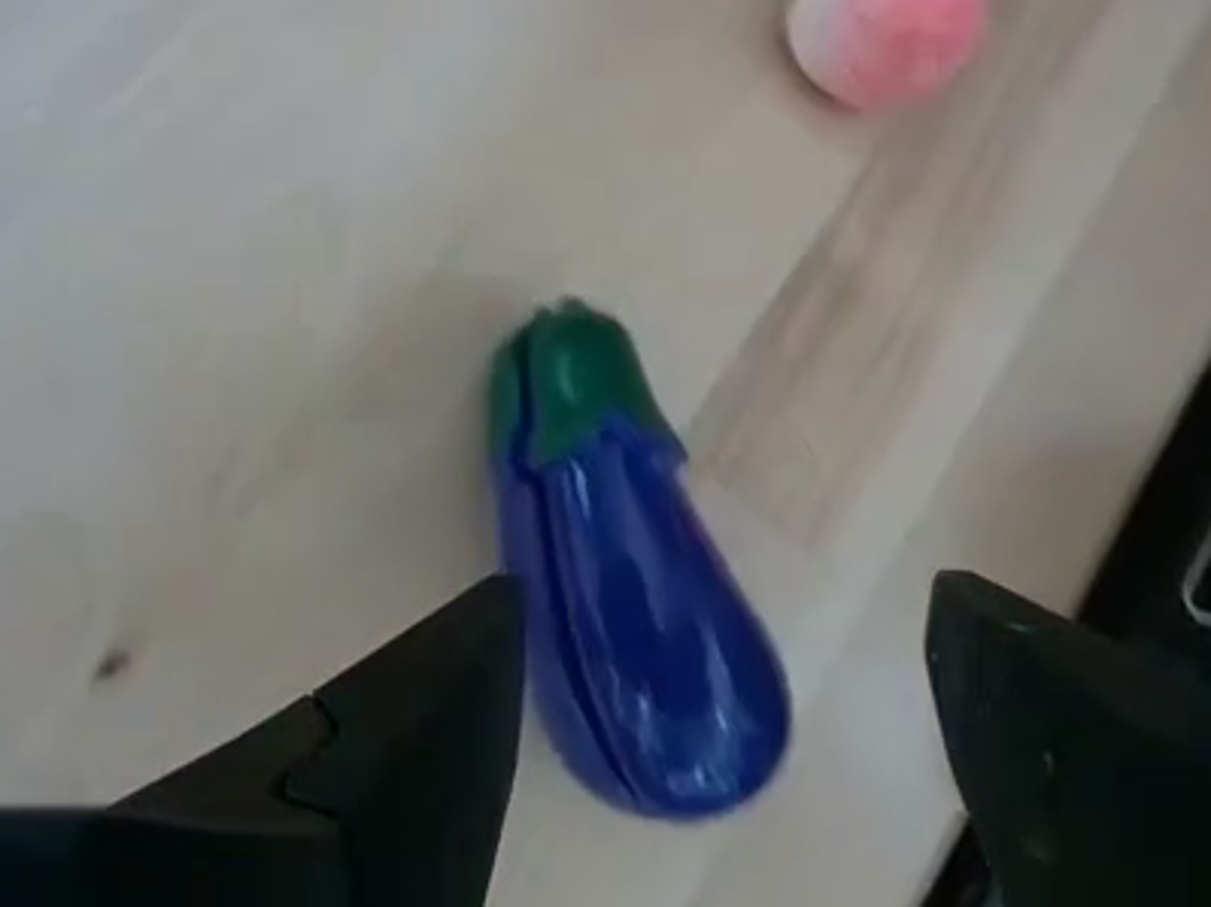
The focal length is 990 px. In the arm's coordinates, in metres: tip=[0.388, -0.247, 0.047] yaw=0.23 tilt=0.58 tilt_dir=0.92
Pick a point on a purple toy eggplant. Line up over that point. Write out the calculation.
Purple toy eggplant: pixel (635, 617)
Going straight down, the gripper lands at: (631, 595)
Gap right in the image: about 0.000 m
Gap up in the image: about -0.003 m
Image right, in the arm's axes = (cos(yaw), sin(yaw)) = (cos(0.23), sin(0.23)) = (0.974, 0.228)
Image up, in the arm's axes = (-sin(yaw), cos(yaw)) = (-0.228, 0.974)
Move = gap right * image right + gap up * image up = 0.000 * (0.974, 0.228) + (-0.003) * (-0.228, 0.974) = (0.001, -0.003) m
Target = tip + move = (0.388, -0.247) + (0.001, -0.003) = (0.389, -0.250) m
Length of the move = sqrt(0.001^2 + (-0.003)^2) = 0.003 m
Lined up to begin with (within 0.02 m)? 0.003 < 0.02, so yes
